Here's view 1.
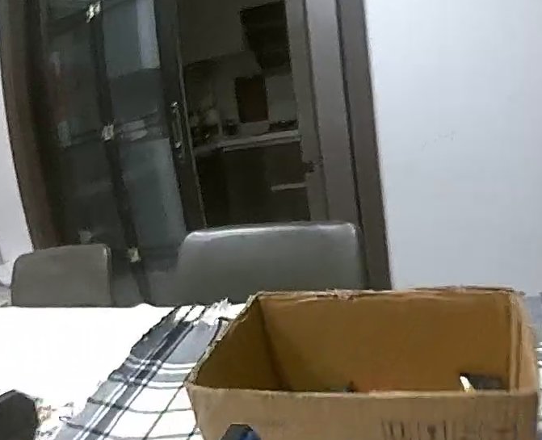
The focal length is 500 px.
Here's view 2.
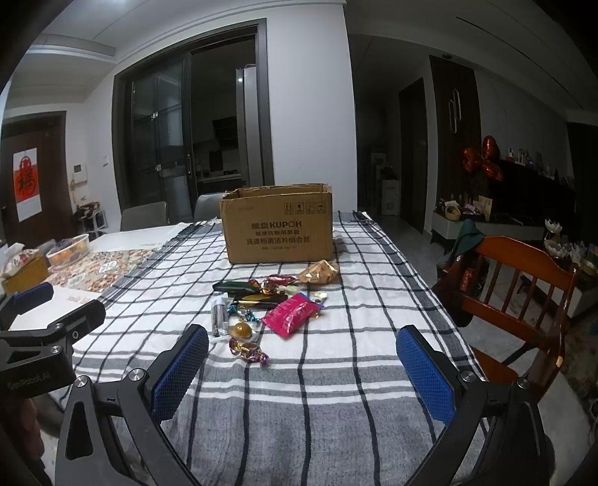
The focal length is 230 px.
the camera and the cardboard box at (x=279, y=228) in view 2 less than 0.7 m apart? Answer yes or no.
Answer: Yes.
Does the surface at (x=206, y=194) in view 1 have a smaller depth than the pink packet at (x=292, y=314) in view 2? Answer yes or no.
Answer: No.
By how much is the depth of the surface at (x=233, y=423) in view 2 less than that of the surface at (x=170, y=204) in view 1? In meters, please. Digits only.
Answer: 1.73
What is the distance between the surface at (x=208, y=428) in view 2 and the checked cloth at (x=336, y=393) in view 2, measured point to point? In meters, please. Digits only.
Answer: 0.14
